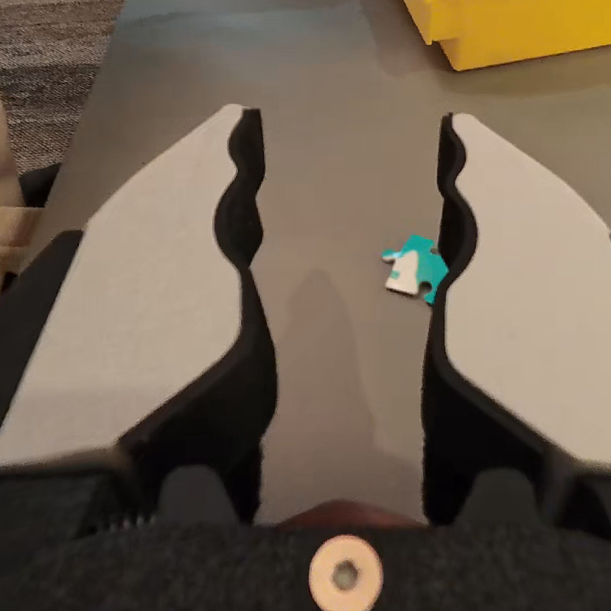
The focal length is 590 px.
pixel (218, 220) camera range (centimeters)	9.4
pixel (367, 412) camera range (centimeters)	21.3
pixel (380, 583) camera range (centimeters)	5.6
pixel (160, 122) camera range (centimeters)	29.9
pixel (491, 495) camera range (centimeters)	6.3
